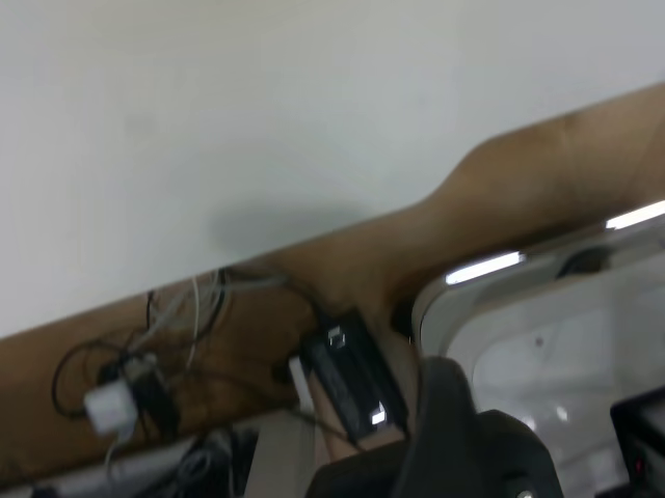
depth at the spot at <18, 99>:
0.413 m.
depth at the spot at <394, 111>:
0.414 m.
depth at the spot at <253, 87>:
0.412 m.
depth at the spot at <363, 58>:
0.410 m.
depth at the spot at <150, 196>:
0.420 m.
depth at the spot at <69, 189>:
0.420 m.
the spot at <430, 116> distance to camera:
0.414 m.
